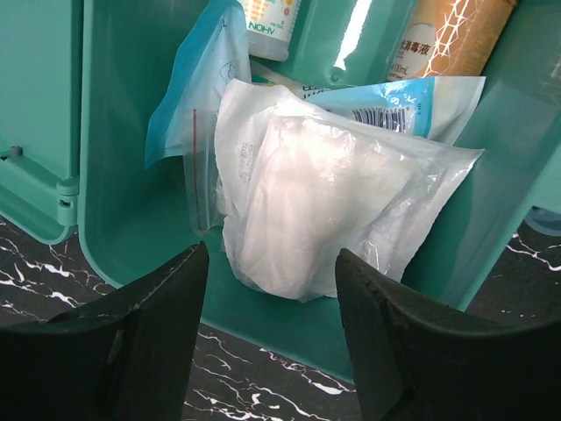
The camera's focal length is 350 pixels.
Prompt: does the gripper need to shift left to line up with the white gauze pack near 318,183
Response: no

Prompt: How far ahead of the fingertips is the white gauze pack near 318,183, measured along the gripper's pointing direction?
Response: roughly 0.8 inches

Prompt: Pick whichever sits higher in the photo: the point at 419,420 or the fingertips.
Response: the fingertips

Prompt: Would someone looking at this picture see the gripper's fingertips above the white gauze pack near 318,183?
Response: no

